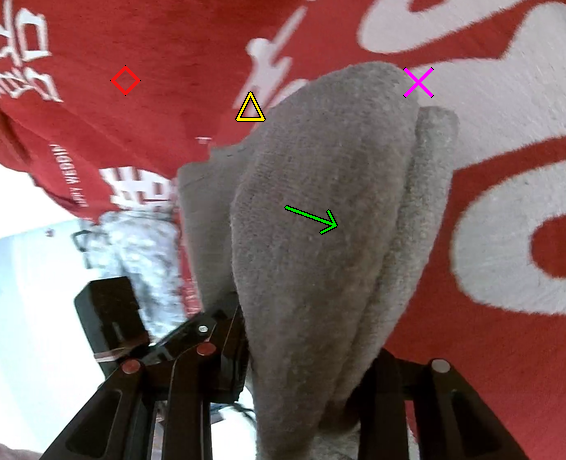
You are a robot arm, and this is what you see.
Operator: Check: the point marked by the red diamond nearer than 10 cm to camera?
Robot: nope
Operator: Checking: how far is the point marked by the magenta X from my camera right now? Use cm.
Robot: Estimated at 9.3 cm.
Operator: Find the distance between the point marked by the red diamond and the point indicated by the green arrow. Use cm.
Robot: ~33.3 cm
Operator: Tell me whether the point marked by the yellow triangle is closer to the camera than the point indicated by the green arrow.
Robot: nope
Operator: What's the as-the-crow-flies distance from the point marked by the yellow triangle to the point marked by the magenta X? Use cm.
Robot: Roughly 22.3 cm.
